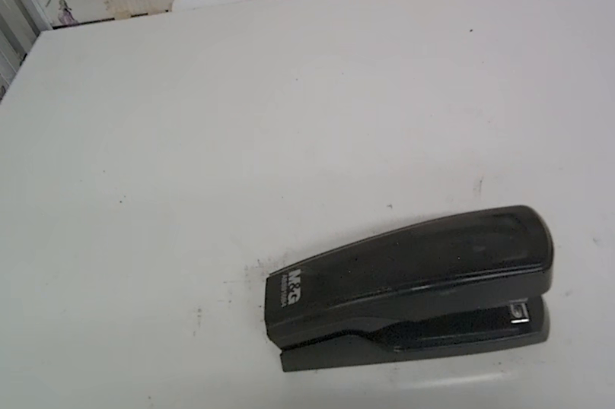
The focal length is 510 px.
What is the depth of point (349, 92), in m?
0.30
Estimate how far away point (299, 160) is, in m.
0.27
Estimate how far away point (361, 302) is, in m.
0.17
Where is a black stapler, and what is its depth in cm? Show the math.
Position in the image: (435, 288)
Edges: (264, 314), (551, 271)
Size in the image = sqrt((551 - 264)^2 + (314 - 271)^2) = 290 px
Actual size ≈ 9.8 cm
Depth = focal length * actual size / size in the image = 510 * 9.8 / 290 = 17.2 cm
